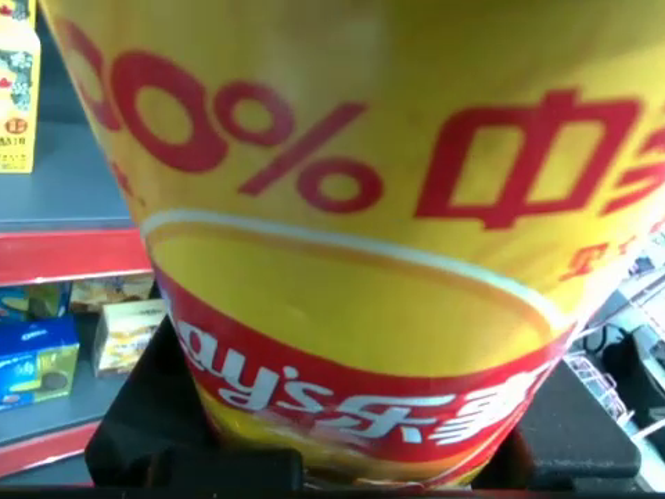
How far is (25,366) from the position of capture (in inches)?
20.53

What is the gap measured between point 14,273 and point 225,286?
347 mm

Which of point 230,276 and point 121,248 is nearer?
point 230,276

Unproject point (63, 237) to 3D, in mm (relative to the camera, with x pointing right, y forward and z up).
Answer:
(-201, 326, 9)

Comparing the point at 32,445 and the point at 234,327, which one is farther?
the point at 32,445

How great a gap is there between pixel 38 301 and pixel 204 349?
0.707 meters

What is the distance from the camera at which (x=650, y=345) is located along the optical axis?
6.961ft

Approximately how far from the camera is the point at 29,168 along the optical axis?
0.337 metres

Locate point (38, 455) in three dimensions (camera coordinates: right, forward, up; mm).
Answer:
(-406, 602, -284)

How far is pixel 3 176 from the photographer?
1.071 feet

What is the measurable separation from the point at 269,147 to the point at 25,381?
0.651 meters

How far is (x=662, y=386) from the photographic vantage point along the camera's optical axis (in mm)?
2101

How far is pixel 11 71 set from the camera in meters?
0.281

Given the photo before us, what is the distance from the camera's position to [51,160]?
357mm

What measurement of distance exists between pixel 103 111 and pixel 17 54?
0.313 m

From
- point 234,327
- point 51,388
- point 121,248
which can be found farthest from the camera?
point 51,388

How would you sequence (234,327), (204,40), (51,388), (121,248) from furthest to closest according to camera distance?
(51,388) → (121,248) → (234,327) → (204,40)

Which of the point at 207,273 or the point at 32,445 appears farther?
the point at 32,445

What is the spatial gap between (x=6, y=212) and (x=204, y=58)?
1.158 feet

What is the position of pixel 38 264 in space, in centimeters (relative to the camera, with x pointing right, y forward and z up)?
(-22.0, 32.5, -1.1)

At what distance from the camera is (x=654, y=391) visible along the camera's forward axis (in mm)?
2093

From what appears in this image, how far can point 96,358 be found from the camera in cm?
63.1
